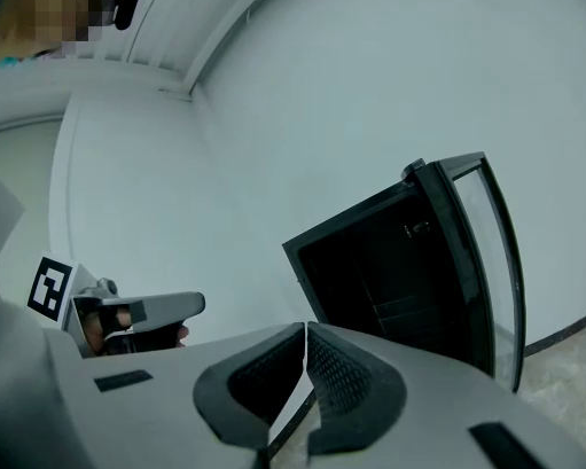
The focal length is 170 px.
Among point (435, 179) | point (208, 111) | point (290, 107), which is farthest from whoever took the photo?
point (208, 111)

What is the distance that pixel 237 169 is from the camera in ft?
3.60

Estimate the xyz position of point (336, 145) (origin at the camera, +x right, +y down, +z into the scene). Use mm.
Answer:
(189, -400, 703)

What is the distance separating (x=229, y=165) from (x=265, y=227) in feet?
1.73

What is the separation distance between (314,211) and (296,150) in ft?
1.07

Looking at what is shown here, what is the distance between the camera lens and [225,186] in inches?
47.49

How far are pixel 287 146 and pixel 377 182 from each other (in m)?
0.50

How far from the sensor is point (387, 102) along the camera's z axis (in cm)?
53.5

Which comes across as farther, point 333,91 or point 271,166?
point 271,166

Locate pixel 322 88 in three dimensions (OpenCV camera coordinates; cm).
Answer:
(13.0, -69.8, 67.4)

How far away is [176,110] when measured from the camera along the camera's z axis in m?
1.12

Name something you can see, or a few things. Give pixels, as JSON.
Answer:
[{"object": "door", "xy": [489, 271]}, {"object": "fridge", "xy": [382, 278]}]

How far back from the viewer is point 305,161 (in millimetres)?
808

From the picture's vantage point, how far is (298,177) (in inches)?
33.41

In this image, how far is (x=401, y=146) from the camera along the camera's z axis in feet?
1.80

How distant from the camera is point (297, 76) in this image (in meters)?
0.73

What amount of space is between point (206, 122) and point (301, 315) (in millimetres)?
1639

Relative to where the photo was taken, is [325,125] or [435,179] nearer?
[435,179]
